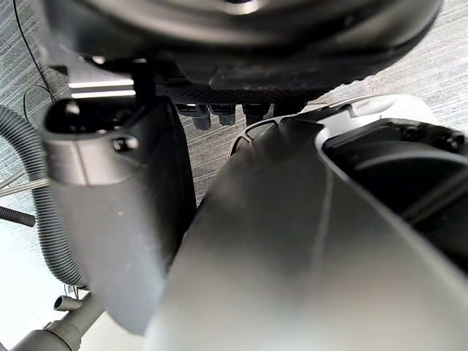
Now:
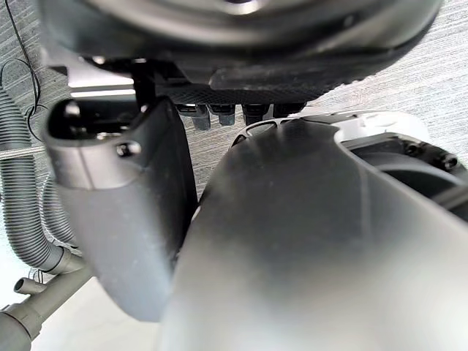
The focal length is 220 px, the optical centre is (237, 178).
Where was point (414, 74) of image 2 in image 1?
[433, 60]
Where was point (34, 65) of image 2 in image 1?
[53, 90]
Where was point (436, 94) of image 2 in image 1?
[458, 78]
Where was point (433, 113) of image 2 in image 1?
[457, 98]
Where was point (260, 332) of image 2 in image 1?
out of view
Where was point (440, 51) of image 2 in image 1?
[458, 33]
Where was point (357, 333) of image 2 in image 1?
out of view
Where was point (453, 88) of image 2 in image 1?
out of view
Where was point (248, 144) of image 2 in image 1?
on the gripper
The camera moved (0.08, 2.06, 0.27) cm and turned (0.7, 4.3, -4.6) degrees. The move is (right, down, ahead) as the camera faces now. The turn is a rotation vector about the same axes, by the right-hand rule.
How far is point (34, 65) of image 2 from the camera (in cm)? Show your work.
In image 1: (53, 90)
Lens distortion: small
With the camera's turn undone = (53, 90) rotated by (-0.7, -4.3, 4.6) degrees = (32, 71)
Parallax in y = 71 − 65 = 6 px, too small to triangulate
Estimated depth ≈ 68.2 cm
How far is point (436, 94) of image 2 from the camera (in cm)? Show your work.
In image 1: (458, 78)
Lens distortion: too large to triangulate
Estimated depth ≈ 50.9 cm
